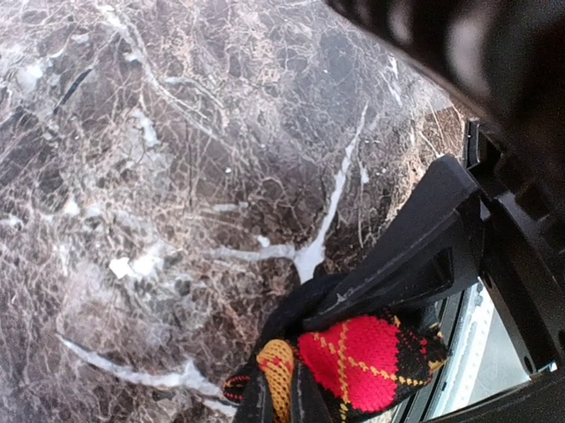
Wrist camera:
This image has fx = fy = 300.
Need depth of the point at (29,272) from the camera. 71 mm
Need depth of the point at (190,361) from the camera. 95 mm
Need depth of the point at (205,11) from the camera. 115 mm
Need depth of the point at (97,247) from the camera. 84 mm
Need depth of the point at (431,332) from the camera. 93 mm
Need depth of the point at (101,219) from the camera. 86 mm
